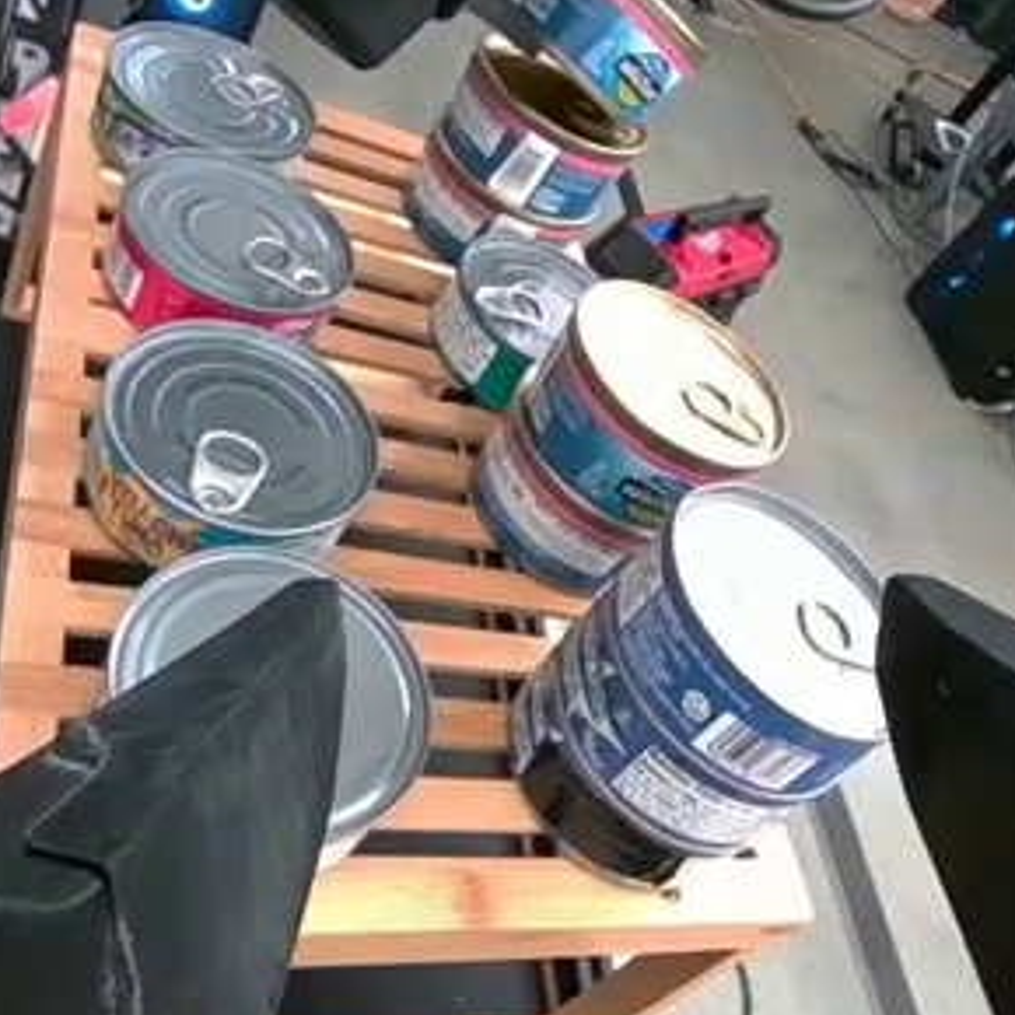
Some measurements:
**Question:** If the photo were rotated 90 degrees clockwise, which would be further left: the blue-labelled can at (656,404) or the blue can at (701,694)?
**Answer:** the blue can

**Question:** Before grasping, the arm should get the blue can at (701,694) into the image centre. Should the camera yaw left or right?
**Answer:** right

